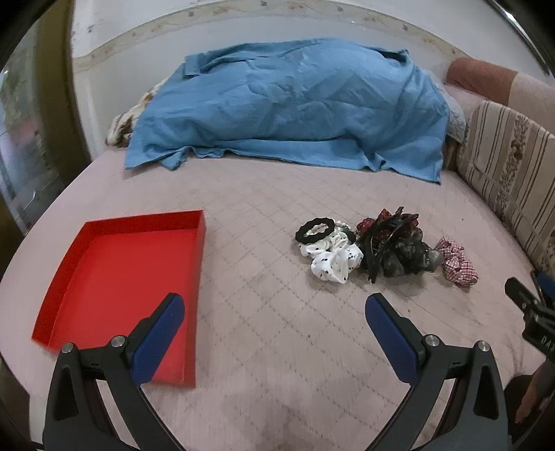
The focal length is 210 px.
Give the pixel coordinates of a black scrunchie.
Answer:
(315, 229)

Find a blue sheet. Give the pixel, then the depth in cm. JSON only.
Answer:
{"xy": [295, 104], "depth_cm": 46.5}

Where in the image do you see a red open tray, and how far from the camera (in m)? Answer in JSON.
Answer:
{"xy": [114, 271], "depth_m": 0.239}

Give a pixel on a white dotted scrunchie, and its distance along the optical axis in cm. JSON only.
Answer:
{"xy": [333, 262], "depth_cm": 23.9}

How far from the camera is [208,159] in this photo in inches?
20.38

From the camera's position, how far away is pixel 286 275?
26.2cm

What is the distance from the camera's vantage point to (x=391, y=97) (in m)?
0.42

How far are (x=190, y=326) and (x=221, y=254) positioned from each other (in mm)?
119

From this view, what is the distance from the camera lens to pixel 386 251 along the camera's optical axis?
0.24 meters

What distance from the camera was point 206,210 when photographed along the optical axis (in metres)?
0.35

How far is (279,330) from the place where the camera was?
8.09 inches

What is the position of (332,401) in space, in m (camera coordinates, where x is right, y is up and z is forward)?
(0.052, -0.155, 0.145)

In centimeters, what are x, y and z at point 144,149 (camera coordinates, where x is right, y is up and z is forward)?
(-38.4, 24.3, 50.5)

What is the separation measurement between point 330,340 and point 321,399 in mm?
65

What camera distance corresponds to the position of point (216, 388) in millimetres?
153

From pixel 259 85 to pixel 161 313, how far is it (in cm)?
58.5

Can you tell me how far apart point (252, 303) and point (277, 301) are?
0.091 feet

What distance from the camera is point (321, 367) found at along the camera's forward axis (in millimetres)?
173

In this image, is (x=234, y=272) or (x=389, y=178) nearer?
(x=234, y=272)

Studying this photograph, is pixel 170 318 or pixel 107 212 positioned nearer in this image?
pixel 170 318

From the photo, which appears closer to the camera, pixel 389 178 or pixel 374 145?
pixel 389 178
